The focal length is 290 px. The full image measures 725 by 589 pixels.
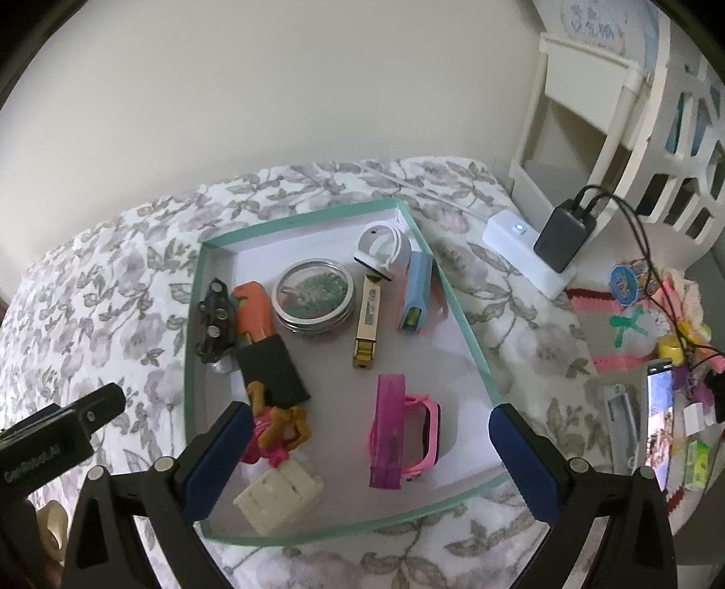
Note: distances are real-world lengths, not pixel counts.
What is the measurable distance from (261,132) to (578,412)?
1.825ft

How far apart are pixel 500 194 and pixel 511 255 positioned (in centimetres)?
14.8

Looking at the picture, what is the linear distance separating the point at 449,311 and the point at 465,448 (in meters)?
0.119

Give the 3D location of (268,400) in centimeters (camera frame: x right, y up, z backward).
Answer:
(-6.4, -7.1, -17.6)

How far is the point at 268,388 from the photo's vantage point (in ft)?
0.593

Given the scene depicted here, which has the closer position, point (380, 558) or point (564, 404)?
point (380, 558)

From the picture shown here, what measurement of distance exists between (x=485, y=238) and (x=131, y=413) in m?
0.431

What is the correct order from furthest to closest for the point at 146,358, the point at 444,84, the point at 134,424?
the point at 444,84, the point at 146,358, the point at 134,424

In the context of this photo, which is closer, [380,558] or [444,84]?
[380,558]

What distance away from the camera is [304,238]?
0.314 meters

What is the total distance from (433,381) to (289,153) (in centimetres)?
41.3

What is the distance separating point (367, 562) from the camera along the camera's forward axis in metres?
0.133

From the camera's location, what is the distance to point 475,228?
326 millimetres

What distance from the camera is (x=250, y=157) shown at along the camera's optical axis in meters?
0.420

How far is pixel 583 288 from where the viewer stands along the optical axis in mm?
277

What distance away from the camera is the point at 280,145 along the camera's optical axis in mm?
413

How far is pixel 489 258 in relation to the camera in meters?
0.296

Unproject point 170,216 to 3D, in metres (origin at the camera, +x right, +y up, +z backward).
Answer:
(-0.311, 0.135, -0.377)

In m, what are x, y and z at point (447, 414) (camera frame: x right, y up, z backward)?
(0.065, -0.091, -0.197)

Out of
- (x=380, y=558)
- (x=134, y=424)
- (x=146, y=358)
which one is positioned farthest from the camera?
(x=146, y=358)

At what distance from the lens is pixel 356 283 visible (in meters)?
0.274

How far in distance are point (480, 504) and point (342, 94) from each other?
520mm

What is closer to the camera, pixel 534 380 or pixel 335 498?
pixel 335 498
